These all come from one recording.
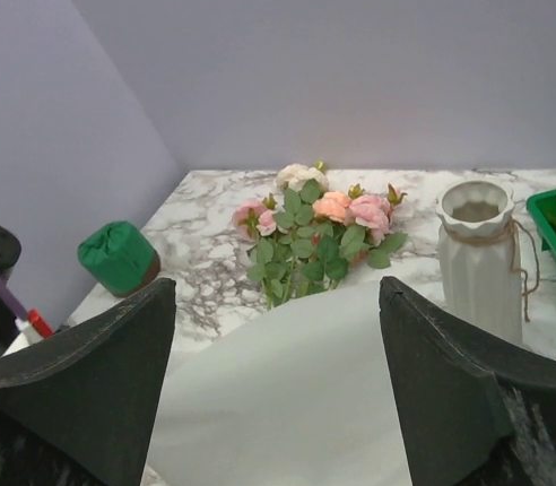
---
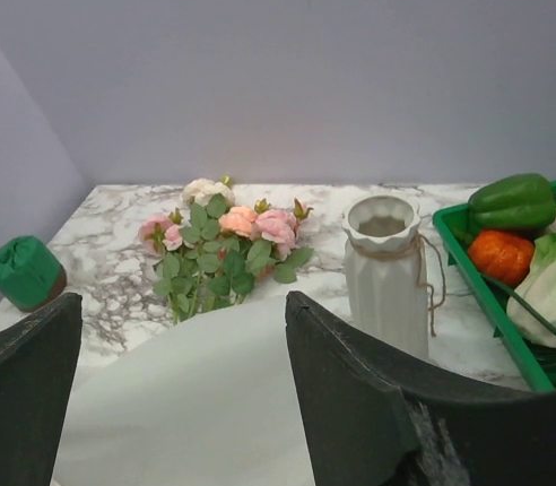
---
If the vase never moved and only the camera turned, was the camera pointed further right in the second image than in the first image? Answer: Yes.
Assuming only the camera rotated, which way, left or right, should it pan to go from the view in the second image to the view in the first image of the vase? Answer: Left.
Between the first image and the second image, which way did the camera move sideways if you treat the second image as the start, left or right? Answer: Left.
